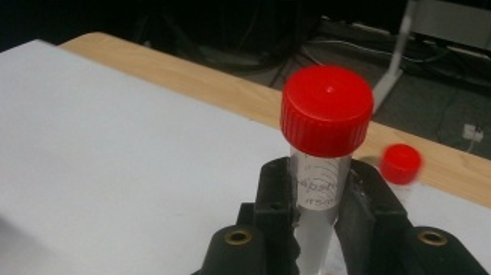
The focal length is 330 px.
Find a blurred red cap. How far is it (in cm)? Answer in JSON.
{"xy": [401, 163], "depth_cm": 16.2}
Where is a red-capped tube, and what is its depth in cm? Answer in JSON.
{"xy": [319, 176], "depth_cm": 7.4}
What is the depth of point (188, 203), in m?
0.299
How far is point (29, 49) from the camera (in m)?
0.488
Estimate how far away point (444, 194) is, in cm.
31.6
